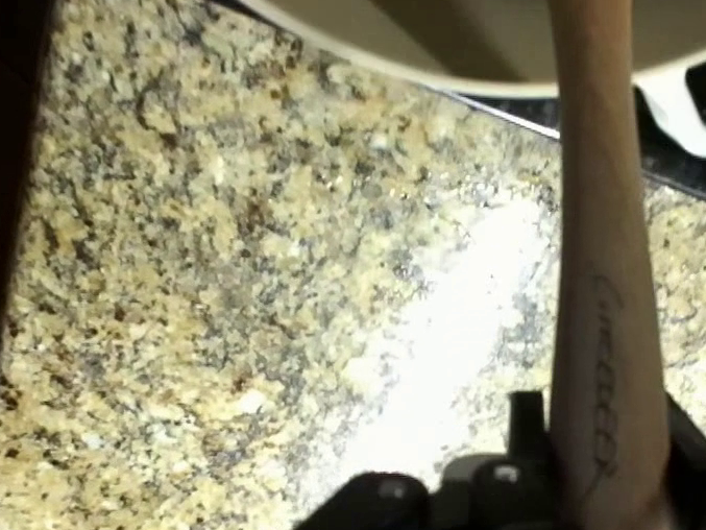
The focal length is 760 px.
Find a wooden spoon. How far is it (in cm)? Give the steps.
Position in the image: (606, 395)
Edge pixels: (560, 298), (654, 297)
Size in pixels = sqrt((654 - 560)^2 + (298 - 297)^2) = 94 px
True size ≈ 1.8 cm
Depth = focal length * true size / size in pixels = 760 * 1.8 / 94 = 14.6 cm
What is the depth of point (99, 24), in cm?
32.4
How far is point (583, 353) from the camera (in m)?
0.142
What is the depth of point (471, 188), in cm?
39.4
